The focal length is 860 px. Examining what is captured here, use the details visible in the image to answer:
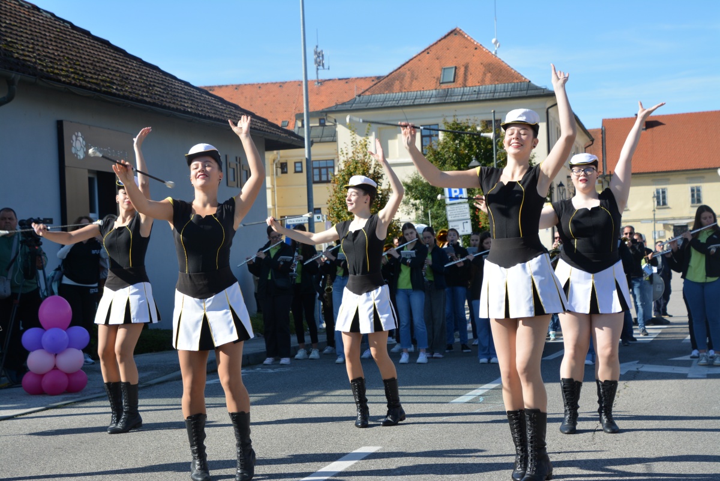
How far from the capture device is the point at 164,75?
72.7ft

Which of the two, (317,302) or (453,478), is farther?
(317,302)

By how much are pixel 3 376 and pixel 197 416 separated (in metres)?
6.58

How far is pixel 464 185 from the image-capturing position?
5.40 meters

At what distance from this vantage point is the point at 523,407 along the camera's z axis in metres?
5.29

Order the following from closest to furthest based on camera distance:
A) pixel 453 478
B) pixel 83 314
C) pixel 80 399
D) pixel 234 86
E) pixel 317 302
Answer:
pixel 453 478, pixel 80 399, pixel 83 314, pixel 317 302, pixel 234 86

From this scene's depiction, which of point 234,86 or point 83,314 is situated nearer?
point 83,314

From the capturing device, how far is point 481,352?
39.9ft

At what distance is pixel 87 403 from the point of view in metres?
9.26

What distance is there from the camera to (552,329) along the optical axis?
51.6 feet

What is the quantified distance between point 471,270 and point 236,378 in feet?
26.2

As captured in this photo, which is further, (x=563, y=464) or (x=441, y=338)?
(x=441, y=338)

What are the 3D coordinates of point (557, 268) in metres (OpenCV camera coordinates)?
(1.67, 0.23, 7.26)

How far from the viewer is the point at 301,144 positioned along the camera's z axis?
1051 inches

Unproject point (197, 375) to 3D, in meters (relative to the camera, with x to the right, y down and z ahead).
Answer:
(-1.04, 0.86, 5.47)

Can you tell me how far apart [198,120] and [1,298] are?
35.2 feet

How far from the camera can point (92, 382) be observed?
10.8 metres

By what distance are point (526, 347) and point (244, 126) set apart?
88.6 inches

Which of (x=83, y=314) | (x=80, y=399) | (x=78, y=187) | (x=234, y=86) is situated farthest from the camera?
(x=234, y=86)

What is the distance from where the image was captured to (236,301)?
216 inches

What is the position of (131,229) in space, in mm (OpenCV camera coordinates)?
(-2005, -100, 7543)

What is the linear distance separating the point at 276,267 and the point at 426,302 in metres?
2.45

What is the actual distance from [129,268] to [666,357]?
26.2 ft
